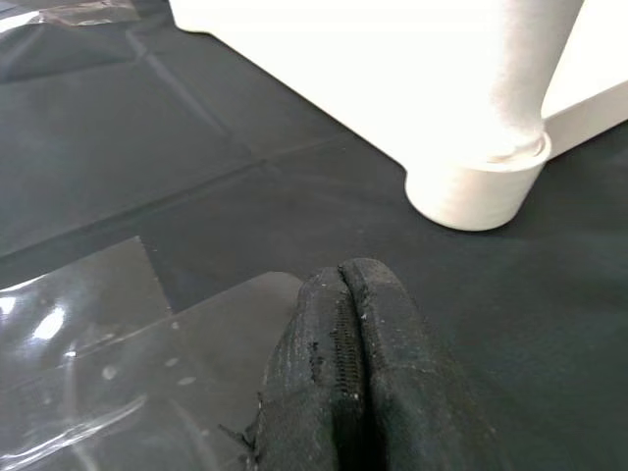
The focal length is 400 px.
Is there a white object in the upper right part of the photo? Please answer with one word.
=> Yes
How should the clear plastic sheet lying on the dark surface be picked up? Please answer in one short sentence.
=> Grasp it gently by a free edge and lift it slowly to avoid tearing or creasing it.
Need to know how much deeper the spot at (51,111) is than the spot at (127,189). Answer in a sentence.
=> In this image, the spot at (51,111) is behind the spot at (127,189) by roughly 6.3 cm.
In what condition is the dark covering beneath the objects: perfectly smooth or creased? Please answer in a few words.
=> Creased, with visible fold lines.
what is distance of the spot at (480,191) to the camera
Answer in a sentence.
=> The spot at (480,191) has a depth from the camera of 16.1 cm.
